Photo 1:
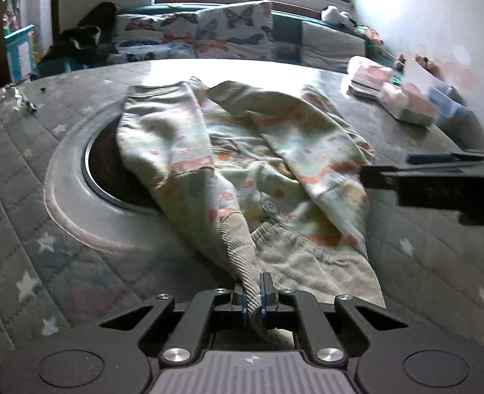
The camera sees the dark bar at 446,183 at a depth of 4 in.
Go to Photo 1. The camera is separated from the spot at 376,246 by 9 in.
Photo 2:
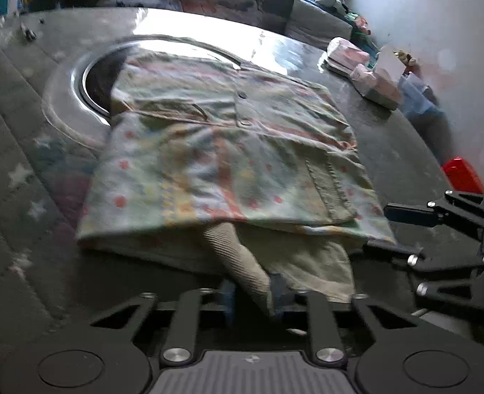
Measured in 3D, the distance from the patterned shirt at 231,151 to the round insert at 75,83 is 9 in.
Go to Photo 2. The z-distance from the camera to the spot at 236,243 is 7 in.
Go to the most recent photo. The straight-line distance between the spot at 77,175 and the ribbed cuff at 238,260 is 6 in.
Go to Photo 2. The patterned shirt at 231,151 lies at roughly 9 in from the camera.
